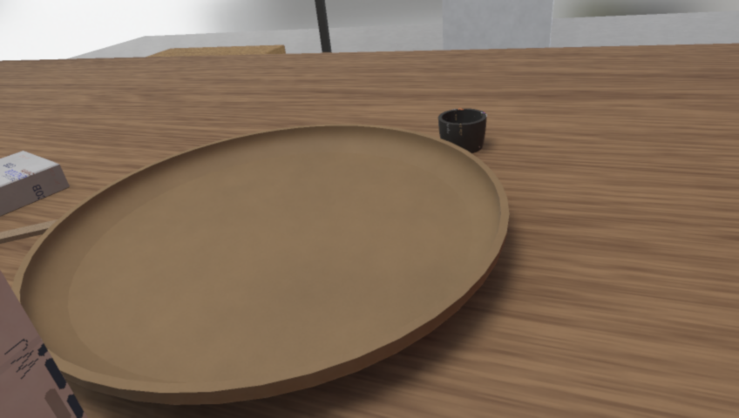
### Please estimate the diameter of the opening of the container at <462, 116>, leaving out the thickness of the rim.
27 millimeters

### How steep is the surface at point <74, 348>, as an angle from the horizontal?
27 degrees

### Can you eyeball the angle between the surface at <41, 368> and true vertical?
0 degrees

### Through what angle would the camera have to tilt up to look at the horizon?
30 degrees

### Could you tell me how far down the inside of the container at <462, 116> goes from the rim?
19 millimeters

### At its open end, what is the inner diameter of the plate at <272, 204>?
223 millimeters

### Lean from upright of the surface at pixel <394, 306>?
90 degrees

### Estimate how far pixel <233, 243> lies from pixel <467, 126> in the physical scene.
163 millimeters

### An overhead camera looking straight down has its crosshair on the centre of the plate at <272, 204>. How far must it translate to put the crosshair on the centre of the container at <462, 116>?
148 millimeters

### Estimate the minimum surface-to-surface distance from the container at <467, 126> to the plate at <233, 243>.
17 millimeters

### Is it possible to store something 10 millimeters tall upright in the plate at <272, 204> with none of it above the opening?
yes

